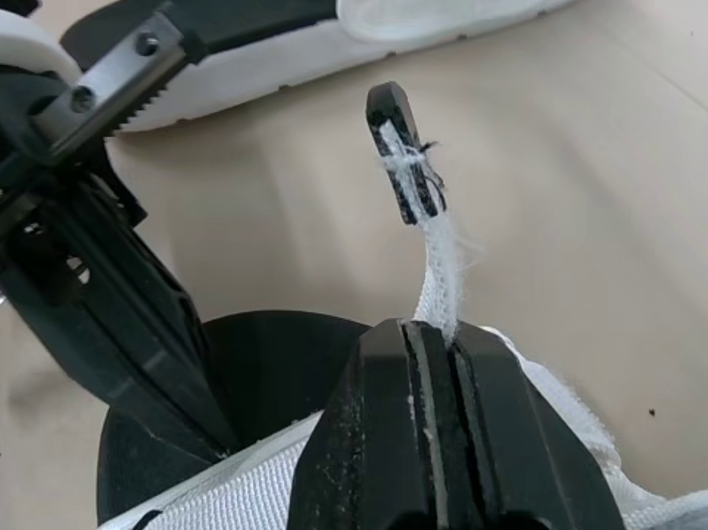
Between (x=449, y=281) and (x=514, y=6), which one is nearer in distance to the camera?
(x=449, y=281)

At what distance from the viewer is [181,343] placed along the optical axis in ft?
0.452

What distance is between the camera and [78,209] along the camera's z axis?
14.4 centimetres

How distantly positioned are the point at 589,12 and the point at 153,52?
8.83 inches

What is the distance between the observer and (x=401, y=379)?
0.070m

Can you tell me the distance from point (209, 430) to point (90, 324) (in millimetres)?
36

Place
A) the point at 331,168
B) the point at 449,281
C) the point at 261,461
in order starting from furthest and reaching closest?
the point at 331,168 → the point at 261,461 → the point at 449,281

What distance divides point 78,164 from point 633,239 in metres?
0.174

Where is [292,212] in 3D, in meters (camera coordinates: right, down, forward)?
(-0.023, -0.019, 0.221)

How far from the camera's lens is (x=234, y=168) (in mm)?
238

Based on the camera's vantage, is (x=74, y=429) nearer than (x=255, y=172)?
Yes

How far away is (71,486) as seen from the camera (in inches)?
6.51

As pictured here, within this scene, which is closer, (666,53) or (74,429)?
(74,429)

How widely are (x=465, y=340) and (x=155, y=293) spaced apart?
0.088 meters

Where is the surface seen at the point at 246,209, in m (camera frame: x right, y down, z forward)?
(-0.041, -0.021, 0.225)

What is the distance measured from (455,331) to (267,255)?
13.6 centimetres

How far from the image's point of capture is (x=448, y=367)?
0.243 feet

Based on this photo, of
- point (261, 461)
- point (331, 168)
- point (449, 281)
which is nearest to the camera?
point (449, 281)

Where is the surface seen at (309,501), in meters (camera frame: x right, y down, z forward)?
(-0.005, 0.025, 0.061)

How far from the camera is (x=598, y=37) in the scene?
26.5 centimetres

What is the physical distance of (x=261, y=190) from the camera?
23.0cm

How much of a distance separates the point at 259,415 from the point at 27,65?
0.105m

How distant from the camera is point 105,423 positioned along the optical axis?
0.159 meters
